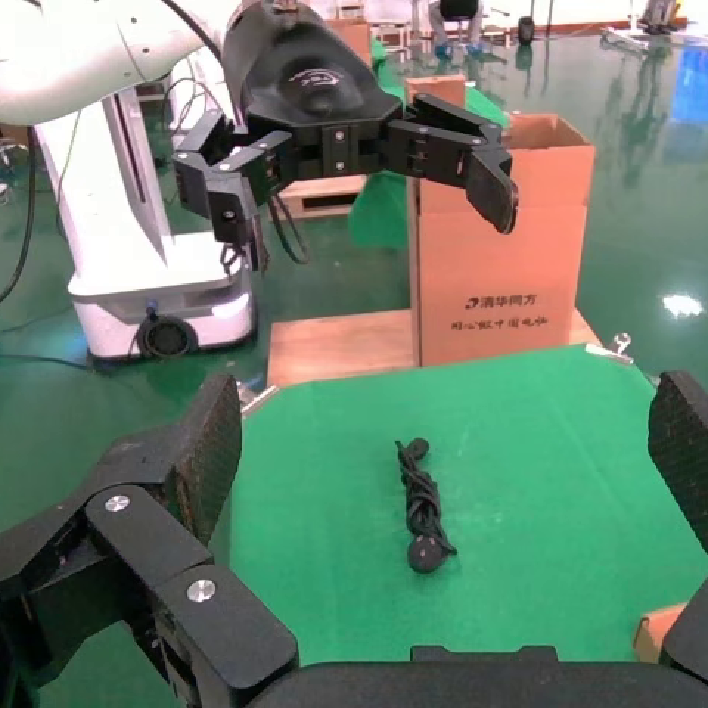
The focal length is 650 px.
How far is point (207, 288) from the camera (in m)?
1.862
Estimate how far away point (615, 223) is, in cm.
241.4
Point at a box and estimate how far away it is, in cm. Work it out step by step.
Position in the image: (493, 279)
Opposite edges: (411, 242), (583, 236)
Size in the image = √((583 − 411)² + (242 − 236)²) = 172 px
Actual size ≈ 34.1 cm
Depth = focal length × actual size / size in the image = 650 × 34.1 / 172 = 128.9 cm
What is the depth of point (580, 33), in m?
4.681
